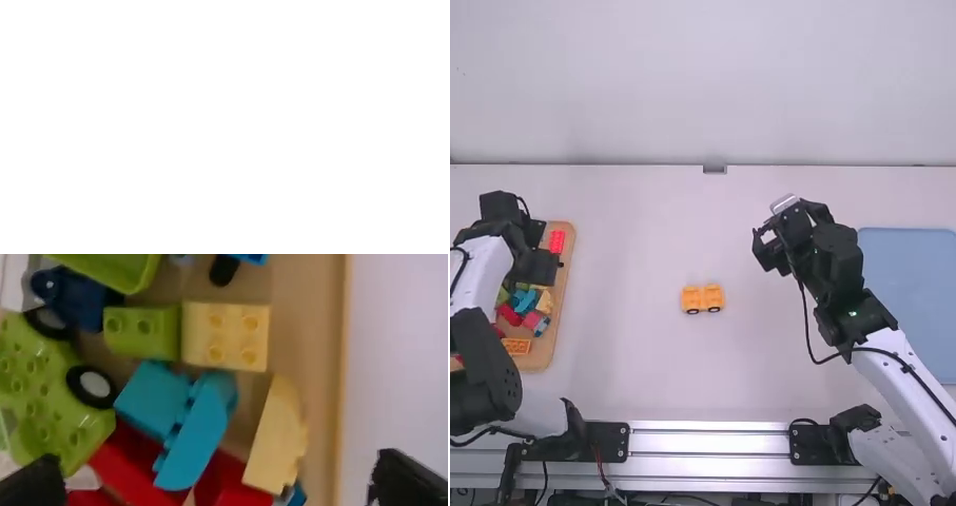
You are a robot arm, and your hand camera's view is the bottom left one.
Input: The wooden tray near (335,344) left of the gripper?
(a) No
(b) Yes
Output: (a)
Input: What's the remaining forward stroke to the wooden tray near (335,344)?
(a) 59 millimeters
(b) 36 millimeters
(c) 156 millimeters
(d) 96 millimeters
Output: (d)
